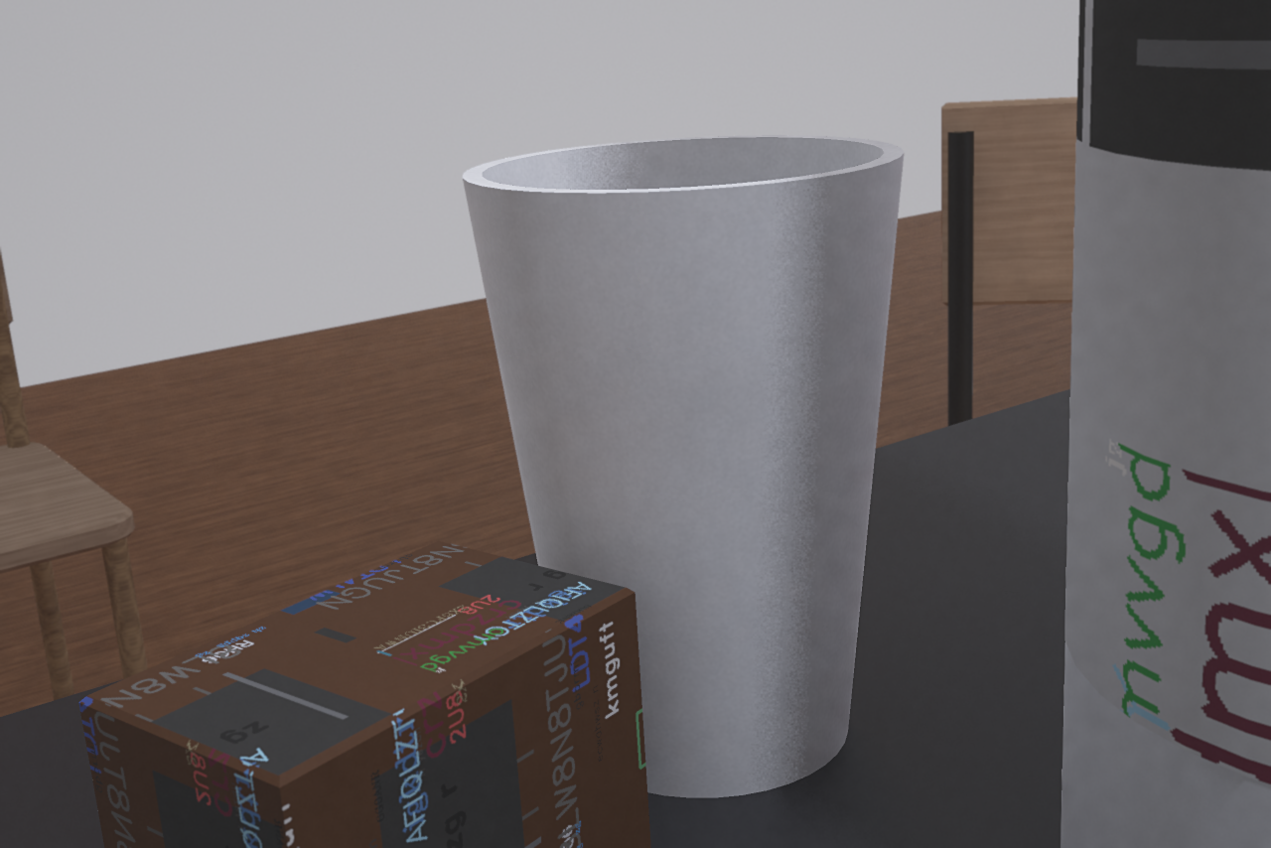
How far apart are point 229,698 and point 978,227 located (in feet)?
5.149

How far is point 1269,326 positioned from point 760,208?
0.076 m

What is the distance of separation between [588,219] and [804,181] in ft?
0.099

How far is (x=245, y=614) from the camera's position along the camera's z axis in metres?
2.591

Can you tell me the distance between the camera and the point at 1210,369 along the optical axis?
156 mm

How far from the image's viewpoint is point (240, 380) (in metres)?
4.183

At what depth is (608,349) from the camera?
216mm

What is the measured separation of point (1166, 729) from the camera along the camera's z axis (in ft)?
0.563

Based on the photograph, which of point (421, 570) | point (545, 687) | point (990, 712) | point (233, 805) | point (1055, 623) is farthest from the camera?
point (1055, 623)

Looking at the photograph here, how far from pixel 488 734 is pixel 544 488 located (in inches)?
2.11

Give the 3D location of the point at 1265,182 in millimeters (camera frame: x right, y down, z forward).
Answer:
(61, -23, 147)

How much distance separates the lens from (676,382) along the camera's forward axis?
21.6 cm

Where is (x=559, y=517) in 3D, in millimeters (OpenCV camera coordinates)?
(-12, 14, 235)

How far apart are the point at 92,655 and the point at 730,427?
8.011 ft

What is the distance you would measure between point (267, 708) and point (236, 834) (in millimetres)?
15

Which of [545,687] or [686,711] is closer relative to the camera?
[545,687]

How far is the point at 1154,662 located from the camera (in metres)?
0.172

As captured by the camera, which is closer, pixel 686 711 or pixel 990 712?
pixel 686 711

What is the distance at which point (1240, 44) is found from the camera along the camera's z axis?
0.146 metres

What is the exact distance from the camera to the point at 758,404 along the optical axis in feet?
0.716

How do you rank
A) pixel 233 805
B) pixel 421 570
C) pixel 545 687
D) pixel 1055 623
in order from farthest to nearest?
pixel 1055 623, pixel 421 570, pixel 545 687, pixel 233 805

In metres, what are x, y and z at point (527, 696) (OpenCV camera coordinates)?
(-0.014, 0.035, 0.196)

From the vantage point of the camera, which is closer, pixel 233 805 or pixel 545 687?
pixel 233 805
